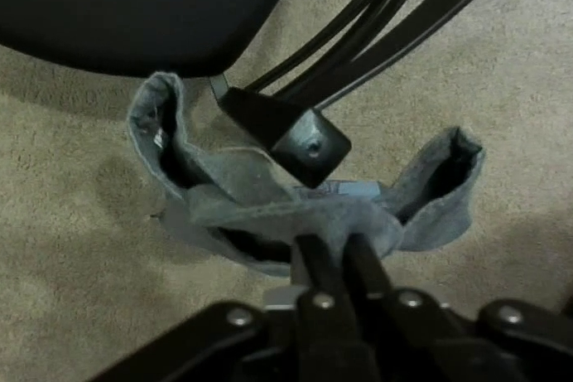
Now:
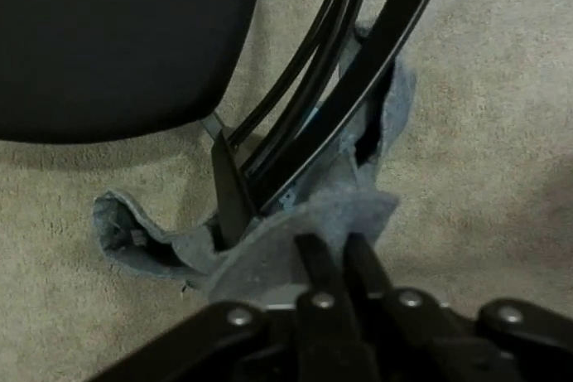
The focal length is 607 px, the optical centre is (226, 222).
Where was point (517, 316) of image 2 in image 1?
on the gripper
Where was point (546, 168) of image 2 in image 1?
[512, 221]
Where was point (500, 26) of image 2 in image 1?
[502, 76]
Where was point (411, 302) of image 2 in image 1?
on the gripper
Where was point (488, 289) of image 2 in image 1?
hidden
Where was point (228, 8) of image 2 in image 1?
out of view
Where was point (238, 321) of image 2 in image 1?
on the gripper
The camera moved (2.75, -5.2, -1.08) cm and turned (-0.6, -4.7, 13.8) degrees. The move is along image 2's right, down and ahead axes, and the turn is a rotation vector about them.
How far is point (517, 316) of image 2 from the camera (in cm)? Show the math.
Same point in image 1: it moves with the camera, so can't triangulate
Depth by eye ≈ 11.9 cm
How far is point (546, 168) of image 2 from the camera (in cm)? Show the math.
Same point in image 1: (512, 221)
Lens distortion: small
With the camera's turn undone = (512, 221) rotated by (0.6, 4.7, -13.8) degrees = (565, 137)
Disparity in y = 137 - 168 = -31 px
Pixels from centre = 137 - 222 = -85 px
Depth = (focal length · move down - pixels from centre · move ahead) / disparity = (607 · (-5.2) - (-85) · (-1.08)) / (-31) = (-3156.4 - 91.8) / (-31) = -3248.2 / (-31) = 104.8 cm
